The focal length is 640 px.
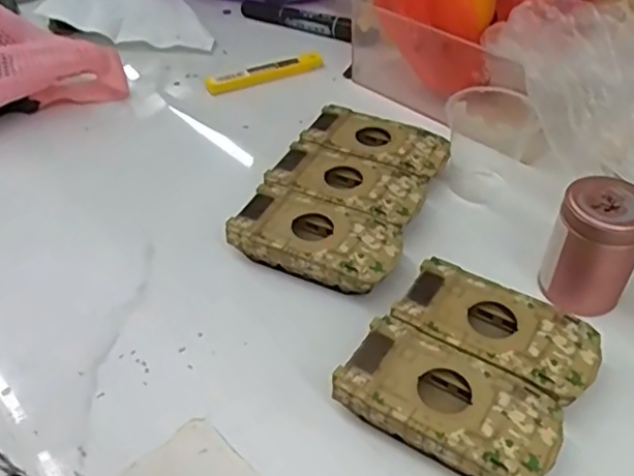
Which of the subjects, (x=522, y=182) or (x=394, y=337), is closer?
(x=394, y=337)

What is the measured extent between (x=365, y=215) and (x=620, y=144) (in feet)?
0.517

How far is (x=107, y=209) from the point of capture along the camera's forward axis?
0.430 metres

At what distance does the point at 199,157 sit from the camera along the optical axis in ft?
1.439

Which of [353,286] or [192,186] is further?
[192,186]

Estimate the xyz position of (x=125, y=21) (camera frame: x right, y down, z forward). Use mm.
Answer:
(-178, -202, 594)

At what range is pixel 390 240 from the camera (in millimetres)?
368

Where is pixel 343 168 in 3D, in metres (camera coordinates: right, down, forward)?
(0.018, -0.046, 0.417)

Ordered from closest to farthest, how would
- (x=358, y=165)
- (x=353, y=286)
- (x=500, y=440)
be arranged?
1. (x=500, y=440)
2. (x=353, y=286)
3. (x=358, y=165)

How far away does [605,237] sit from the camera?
0.319 metres

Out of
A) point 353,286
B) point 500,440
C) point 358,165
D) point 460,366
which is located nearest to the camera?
point 500,440

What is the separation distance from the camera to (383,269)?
1.153ft

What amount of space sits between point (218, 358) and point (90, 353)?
6.7 cm

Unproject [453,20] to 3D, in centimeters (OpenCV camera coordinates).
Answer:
(9.3, -14.8, 43.4)

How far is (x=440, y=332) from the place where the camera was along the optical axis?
1.037 ft

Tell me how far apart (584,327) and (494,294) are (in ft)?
0.152

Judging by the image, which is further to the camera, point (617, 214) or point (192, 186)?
point (192, 186)

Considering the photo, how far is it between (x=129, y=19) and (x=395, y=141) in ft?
1.028

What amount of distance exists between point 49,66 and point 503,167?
0.344 meters

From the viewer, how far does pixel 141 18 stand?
0.600m

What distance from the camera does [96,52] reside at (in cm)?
49.5

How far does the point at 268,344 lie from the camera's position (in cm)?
34.3

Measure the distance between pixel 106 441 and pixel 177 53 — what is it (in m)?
0.369
